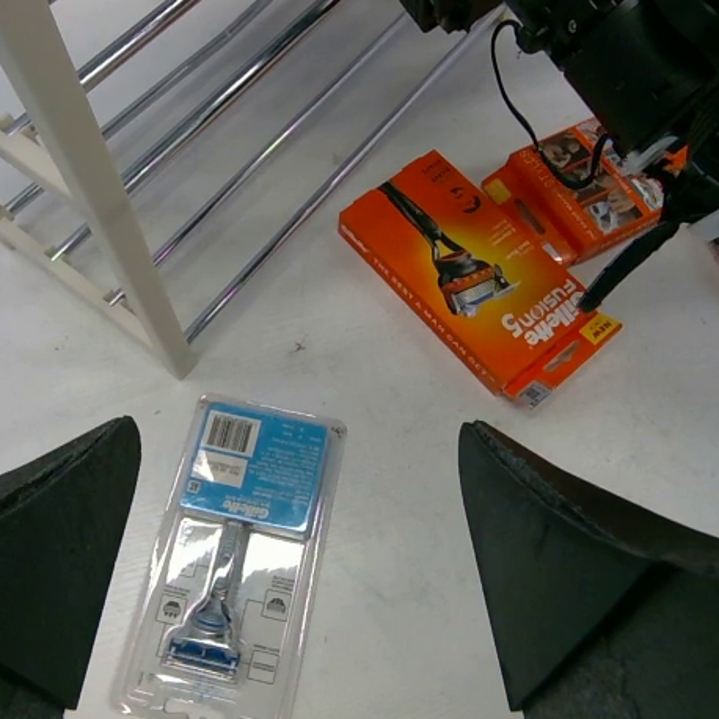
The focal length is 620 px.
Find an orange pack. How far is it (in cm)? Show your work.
Location: (473, 273)
Opposite edges: (385, 184), (571, 373)
Apparent span = sqrt((571 - 385)^2 + (373 - 184)^2) = 265 px
Actual span ≈ 19.2 cm
Depth = focal length * actual span / apparent span = 620 * 19.2 / 265 = 44.9 cm
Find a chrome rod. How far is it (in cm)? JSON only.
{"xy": [228, 292], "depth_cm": 45.0}
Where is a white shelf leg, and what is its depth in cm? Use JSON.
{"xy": [13, 13], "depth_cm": 16.8}
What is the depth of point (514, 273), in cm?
44.0
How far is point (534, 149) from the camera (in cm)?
48.3
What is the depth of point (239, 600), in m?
0.374
